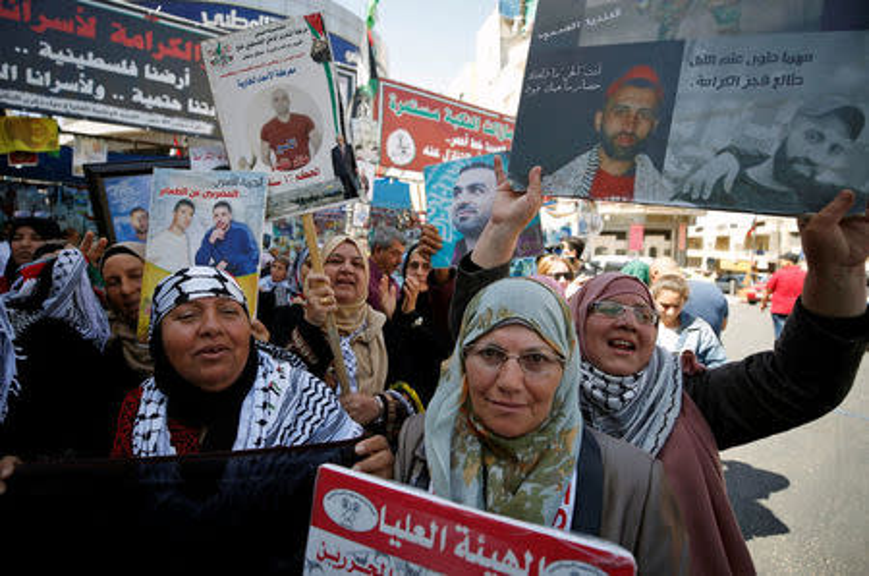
Depth comparison of the wooden pole and the black and white keffiyeh at 261,410: the farther is the wooden pole.
The distance between the lens and the eyeglasses at 524,360 is 0.820m.
Straight-line distance, the wooden pole at 329,316 to the patterned hijab at 489,453: 0.573m.
The camera depth at the patterned hijab at 489,453 is 0.827m.
From the spot at pixel 493,246 to the arabic banner at 280,111 it is 0.597m.
